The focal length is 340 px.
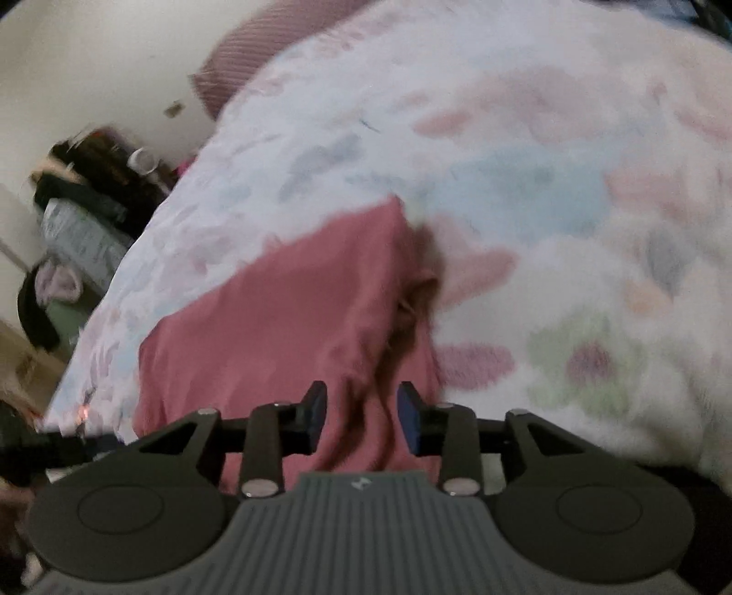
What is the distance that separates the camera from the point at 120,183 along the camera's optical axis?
6.723 ft

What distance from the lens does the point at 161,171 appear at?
249.2cm

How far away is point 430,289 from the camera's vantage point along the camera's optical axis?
239 mm

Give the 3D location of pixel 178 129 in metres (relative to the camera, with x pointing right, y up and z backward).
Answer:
(-1.641, 1.562, -2.384)

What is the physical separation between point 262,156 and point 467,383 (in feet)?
2.534

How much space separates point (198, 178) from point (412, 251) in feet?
3.793

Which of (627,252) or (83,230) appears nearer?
(627,252)

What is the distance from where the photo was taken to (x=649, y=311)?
5.36 inches

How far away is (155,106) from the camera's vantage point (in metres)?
2.159

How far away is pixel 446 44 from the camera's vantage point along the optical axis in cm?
59.7

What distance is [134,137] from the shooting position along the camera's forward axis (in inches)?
91.87

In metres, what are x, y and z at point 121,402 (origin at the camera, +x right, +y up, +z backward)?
(-0.363, -0.143, -0.401)

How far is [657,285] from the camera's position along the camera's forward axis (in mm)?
141

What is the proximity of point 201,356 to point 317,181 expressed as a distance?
0.300 m

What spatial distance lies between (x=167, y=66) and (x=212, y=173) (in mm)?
2054

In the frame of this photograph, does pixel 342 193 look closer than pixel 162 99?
Yes

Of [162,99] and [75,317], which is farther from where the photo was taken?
[162,99]

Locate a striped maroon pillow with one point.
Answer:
(247, 50)
